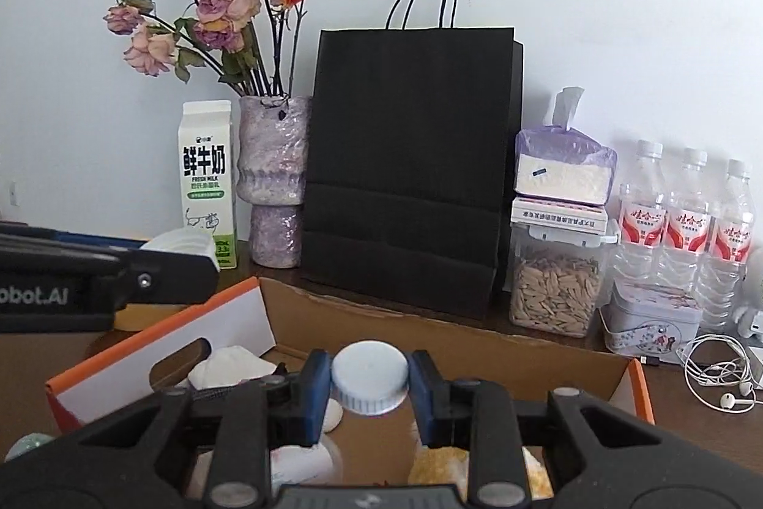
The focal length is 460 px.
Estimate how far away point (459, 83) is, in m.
0.466
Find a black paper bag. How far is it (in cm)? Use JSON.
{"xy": [414, 114], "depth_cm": 50.1}
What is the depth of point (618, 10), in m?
0.452
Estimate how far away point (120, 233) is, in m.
0.972
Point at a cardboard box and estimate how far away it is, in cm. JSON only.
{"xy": [264, 315], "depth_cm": 41.1}
